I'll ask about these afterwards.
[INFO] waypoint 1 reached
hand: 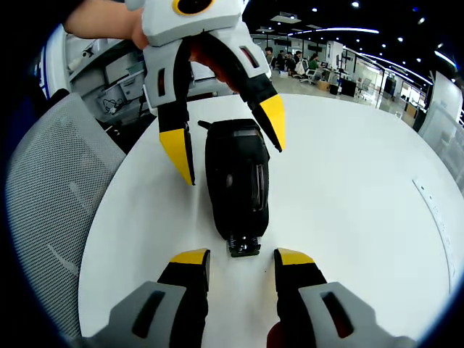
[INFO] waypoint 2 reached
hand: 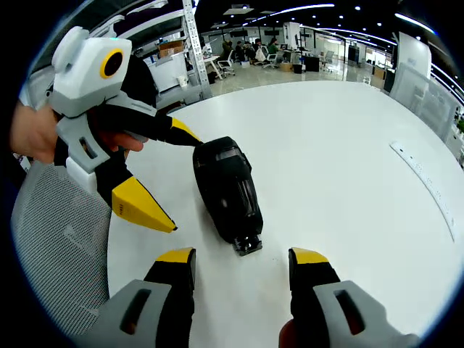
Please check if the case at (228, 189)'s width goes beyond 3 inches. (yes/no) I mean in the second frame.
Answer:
no
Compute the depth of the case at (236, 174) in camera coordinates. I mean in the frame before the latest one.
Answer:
approx. 4.0 inches
